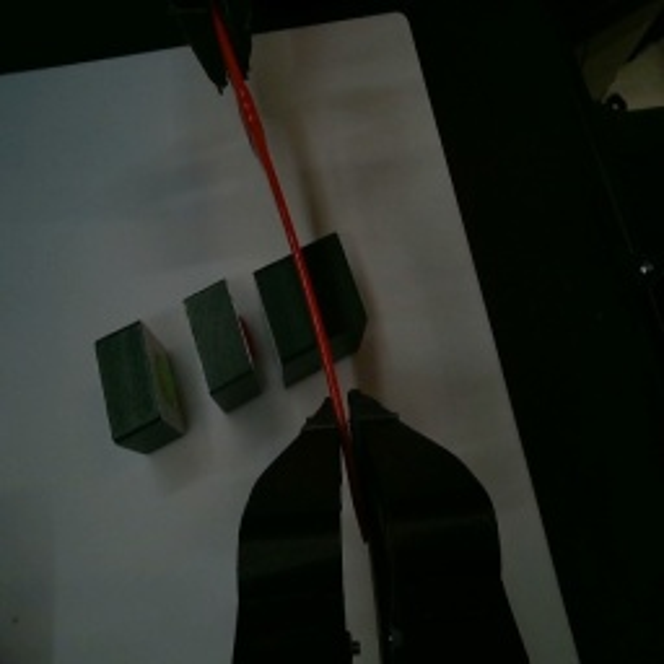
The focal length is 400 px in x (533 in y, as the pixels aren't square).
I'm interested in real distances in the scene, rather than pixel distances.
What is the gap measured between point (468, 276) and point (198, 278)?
14.7cm

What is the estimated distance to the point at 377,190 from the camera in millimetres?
231

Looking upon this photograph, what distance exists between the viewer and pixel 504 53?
0.864 feet

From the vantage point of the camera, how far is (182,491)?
0.187m

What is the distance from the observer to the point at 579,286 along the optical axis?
0.225 m

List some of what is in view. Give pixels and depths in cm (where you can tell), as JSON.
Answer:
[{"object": "knife blade", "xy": [271, 182]}, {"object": "end block", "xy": [289, 312], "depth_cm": 17.8}]

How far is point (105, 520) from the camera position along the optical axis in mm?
183

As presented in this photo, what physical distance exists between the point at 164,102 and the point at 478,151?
192 mm

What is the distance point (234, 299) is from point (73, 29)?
0.177 metres

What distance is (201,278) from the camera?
213 millimetres

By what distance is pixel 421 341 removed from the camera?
0.211m

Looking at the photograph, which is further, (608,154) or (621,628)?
(608,154)

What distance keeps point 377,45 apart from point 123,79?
16.0 centimetres

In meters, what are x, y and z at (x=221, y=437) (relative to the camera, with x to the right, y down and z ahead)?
(-0.054, 0.035, 0.194)

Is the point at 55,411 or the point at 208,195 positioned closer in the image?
the point at 55,411

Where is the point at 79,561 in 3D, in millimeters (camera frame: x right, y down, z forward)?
(-114, 75, 178)

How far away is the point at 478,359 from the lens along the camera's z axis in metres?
0.210

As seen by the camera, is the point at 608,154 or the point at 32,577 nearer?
the point at 32,577
